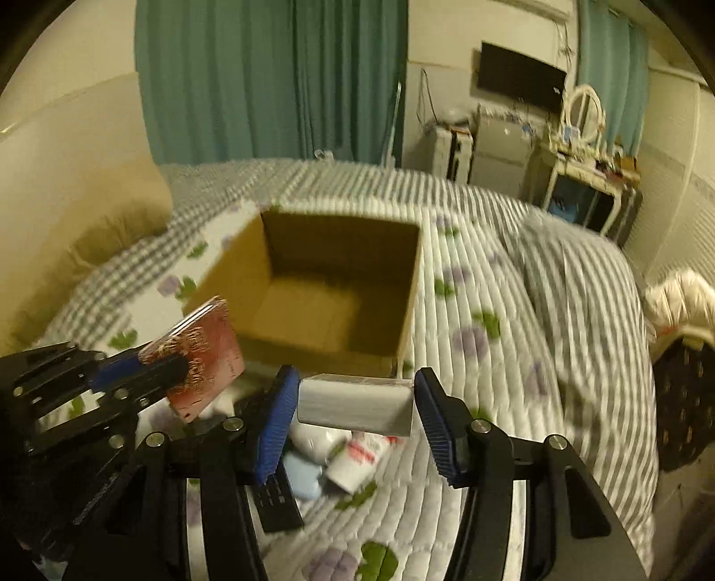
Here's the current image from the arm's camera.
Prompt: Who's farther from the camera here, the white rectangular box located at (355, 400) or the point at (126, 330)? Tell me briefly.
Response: the point at (126, 330)

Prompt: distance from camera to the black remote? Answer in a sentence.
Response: I'd say 18.6cm.

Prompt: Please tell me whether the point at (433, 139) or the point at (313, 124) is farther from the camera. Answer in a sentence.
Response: The more distant is the point at (313, 124).

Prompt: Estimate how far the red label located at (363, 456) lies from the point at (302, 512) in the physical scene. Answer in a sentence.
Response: I'd say 8.7cm.

